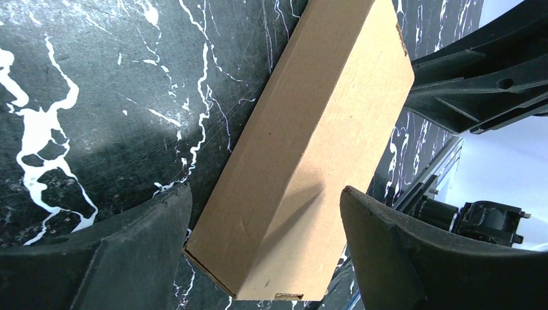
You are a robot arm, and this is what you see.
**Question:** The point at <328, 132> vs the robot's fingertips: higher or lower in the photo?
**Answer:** higher

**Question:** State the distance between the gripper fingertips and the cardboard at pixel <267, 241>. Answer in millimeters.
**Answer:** 28 millimeters

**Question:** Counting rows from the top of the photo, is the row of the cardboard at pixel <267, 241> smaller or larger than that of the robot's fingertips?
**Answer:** larger

